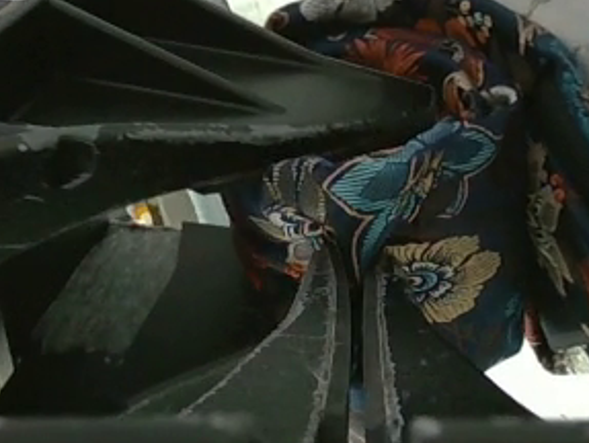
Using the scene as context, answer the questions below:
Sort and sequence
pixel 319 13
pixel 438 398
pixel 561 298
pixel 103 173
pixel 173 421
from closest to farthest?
pixel 173 421, pixel 438 398, pixel 103 173, pixel 561 298, pixel 319 13

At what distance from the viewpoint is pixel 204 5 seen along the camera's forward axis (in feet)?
0.557

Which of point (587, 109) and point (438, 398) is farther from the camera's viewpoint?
point (587, 109)

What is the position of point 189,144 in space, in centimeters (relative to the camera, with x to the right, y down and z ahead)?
(-1.7, -1.3, 13.8)

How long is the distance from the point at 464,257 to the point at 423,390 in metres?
0.064

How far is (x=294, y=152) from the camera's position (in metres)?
0.148

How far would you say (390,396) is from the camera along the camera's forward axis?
8.3cm

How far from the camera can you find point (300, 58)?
0.164 m

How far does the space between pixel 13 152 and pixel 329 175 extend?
1.92 inches

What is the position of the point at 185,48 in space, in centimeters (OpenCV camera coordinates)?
(-2.3, -3.7, 17.0)

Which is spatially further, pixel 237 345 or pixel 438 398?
pixel 237 345

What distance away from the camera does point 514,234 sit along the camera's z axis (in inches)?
5.89

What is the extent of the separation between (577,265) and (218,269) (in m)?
0.088

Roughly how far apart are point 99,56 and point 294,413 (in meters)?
0.098

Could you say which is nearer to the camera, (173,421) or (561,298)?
(173,421)

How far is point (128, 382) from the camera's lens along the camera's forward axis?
17.1cm

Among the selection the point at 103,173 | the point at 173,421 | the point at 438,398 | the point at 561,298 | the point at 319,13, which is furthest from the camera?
the point at 319,13

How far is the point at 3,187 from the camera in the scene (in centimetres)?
12.1

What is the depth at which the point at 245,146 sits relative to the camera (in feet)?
0.469

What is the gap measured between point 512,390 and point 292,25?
0.381ft

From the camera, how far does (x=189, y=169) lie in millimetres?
140

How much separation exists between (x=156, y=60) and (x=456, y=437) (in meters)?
0.130

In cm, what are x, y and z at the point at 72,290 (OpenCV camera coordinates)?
(-5.1, 1.6, 19.3)
